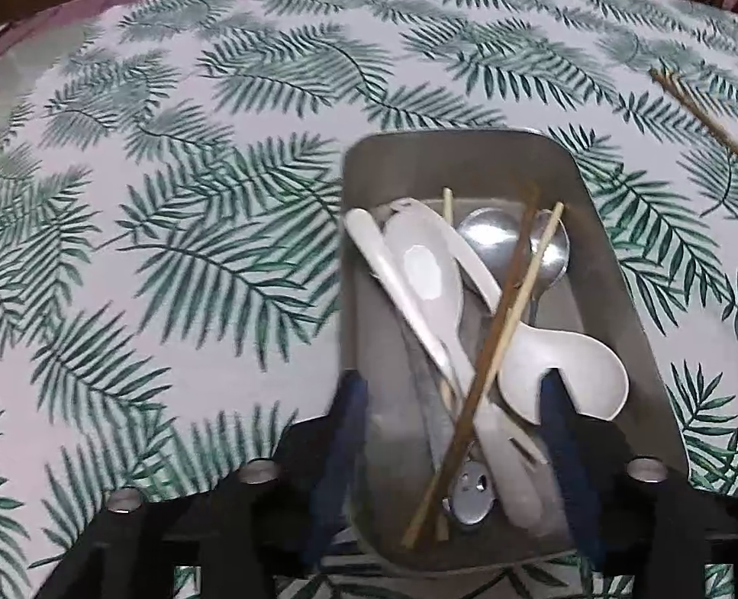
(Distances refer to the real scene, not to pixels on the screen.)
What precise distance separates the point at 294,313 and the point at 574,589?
0.191 meters

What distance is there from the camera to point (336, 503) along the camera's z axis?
0.088 metres

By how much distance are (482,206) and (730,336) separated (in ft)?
0.568

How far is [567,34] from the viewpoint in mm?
419

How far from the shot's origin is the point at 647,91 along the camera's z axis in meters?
0.354

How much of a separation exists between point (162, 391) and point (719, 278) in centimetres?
33.4

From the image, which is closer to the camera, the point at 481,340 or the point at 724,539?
the point at 724,539

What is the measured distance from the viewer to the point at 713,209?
0.268m

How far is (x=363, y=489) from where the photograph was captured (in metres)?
0.191

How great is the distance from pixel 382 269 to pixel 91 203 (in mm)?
250

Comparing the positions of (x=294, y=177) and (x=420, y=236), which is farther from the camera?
(x=294, y=177)

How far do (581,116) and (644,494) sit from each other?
345 mm

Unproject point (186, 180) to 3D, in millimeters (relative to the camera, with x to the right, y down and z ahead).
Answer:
(-135, -82, 315)

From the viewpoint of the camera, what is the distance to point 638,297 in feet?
0.766

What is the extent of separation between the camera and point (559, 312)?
0.767ft

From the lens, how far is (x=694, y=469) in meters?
0.178

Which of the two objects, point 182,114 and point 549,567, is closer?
point 549,567

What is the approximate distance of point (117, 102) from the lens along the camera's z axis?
39.4 cm

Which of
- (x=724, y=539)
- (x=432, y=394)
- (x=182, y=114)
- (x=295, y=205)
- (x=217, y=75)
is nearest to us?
(x=724, y=539)

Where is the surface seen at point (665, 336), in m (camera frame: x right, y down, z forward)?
(0.160, 0.023, 0.219)

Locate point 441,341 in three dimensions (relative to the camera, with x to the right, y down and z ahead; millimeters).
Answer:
(32, 19, 209)

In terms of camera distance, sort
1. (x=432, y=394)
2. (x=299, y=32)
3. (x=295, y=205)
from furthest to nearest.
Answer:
(x=299, y=32)
(x=295, y=205)
(x=432, y=394)

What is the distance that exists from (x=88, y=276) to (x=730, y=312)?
0.410 meters
